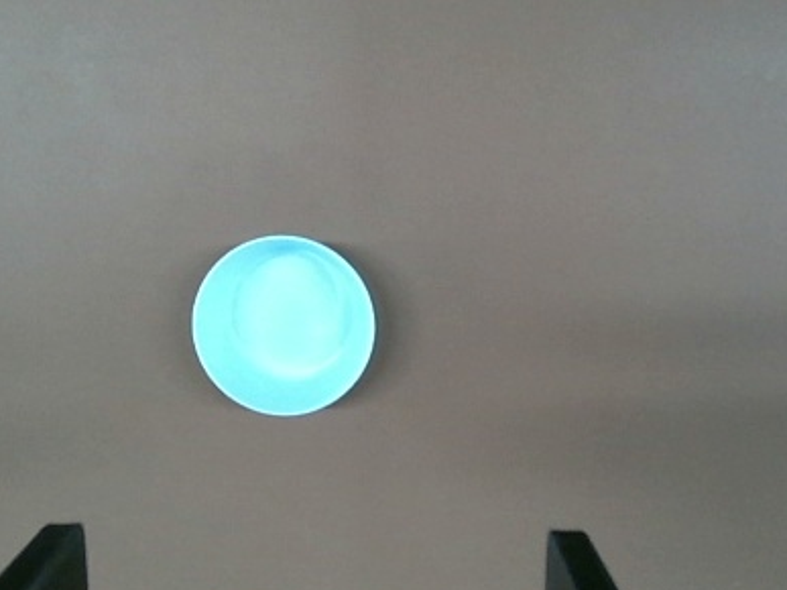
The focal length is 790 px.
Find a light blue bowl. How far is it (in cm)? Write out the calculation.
Location: (281, 304)
Opposite edges: (244, 245), (324, 405)
Span in the image = √((324 − 244)² + (405 − 245)²) = 179 px
Physical span ≈ 11.9 cm
Distance from the camera = focal length × physical span / span in the image = 790 × 11.9 / 179 = 52.5 cm
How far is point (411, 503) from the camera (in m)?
0.57
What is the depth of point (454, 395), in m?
0.56
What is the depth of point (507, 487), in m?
0.56
